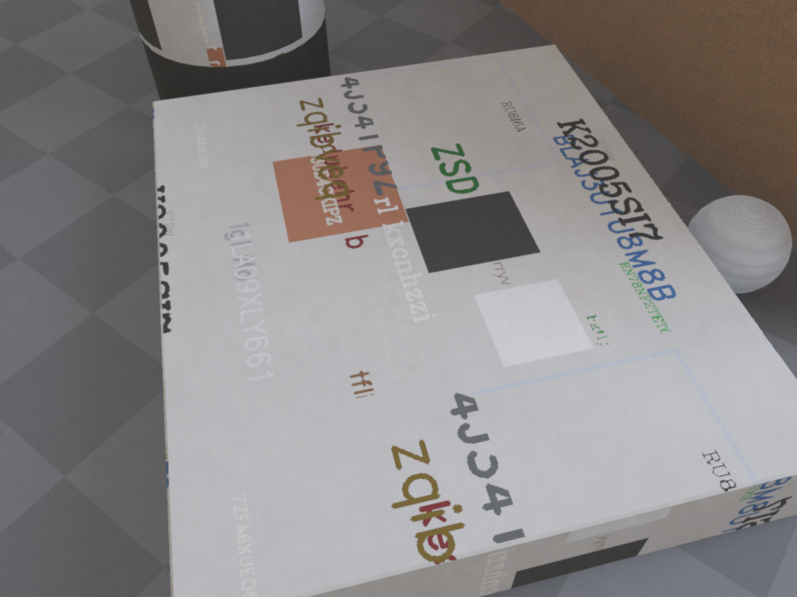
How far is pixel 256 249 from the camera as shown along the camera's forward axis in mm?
246

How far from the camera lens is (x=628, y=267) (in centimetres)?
24.0

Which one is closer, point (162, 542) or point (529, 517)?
point (529, 517)

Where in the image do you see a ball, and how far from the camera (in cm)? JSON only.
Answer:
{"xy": [743, 240], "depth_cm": 25.4}

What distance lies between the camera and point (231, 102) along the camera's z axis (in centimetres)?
30.2

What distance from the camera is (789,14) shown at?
0.264 meters

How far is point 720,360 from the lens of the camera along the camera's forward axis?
215 mm

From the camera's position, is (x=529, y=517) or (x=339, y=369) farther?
(x=339, y=369)

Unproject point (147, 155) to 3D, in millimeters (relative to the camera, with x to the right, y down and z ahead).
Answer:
(-119, -68, 338)

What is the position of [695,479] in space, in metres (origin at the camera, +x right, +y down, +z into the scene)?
(0.079, 0.048, 0.190)

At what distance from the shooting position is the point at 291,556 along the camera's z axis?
178mm

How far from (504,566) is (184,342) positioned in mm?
115

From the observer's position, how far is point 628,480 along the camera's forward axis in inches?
7.49

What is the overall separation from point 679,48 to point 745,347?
16.1cm

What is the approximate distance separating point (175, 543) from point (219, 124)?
175 mm

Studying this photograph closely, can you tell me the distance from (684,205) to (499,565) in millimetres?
194

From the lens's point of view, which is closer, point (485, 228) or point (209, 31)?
point (485, 228)

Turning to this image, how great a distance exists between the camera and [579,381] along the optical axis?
0.210 metres
